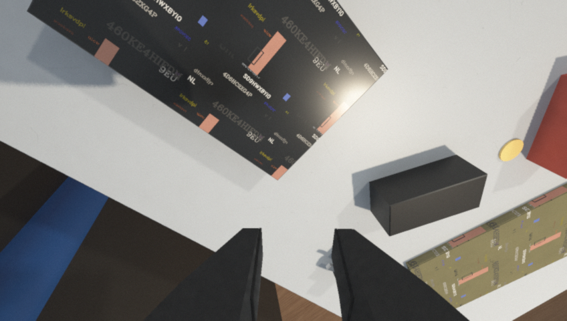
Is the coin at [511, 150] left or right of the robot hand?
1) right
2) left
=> 1
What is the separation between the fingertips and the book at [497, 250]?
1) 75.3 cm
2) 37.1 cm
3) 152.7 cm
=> 2
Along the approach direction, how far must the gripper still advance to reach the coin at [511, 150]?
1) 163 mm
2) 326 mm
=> 1
